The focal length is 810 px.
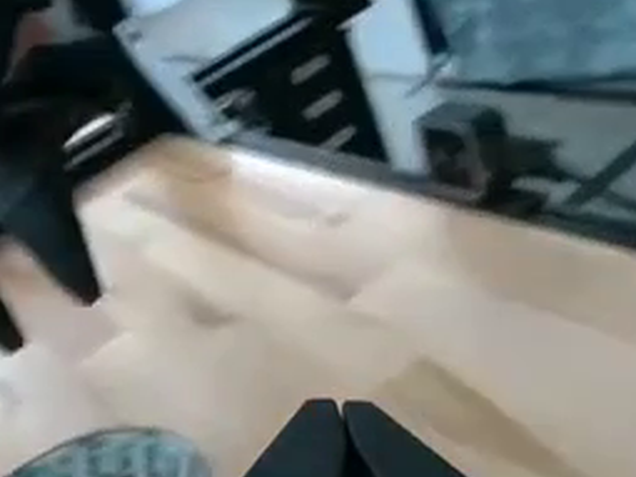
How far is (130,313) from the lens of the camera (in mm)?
517

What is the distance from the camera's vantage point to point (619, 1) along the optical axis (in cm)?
280.4

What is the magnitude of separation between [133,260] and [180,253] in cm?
4.5

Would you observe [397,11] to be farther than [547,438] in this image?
Yes

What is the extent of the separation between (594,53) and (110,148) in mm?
2519

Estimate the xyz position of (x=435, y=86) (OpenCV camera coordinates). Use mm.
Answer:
(489, -635, 3498)

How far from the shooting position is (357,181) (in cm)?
55.7

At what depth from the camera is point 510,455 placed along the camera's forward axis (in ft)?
1.009

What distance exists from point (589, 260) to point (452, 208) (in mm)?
105

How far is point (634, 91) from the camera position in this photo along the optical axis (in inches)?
105.82

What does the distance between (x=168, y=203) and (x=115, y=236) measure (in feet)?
0.161

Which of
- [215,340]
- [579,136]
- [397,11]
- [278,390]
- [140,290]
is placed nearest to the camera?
[278,390]

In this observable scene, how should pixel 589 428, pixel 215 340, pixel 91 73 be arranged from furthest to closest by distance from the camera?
pixel 215 340, pixel 91 73, pixel 589 428

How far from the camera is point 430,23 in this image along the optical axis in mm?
3402

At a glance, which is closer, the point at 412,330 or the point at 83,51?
the point at 83,51

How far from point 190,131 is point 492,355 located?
47.6 cm

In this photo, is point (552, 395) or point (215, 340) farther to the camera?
point (215, 340)

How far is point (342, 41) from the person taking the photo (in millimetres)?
967

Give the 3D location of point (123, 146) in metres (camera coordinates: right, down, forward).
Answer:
(-0.198, -0.092, 0.820)

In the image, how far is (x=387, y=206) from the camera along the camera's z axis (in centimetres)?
51.2

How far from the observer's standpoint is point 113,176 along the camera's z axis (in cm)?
76.0

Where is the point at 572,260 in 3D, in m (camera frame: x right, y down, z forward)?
(0.122, 0.012, 0.397)

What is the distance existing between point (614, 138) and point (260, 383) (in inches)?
86.82
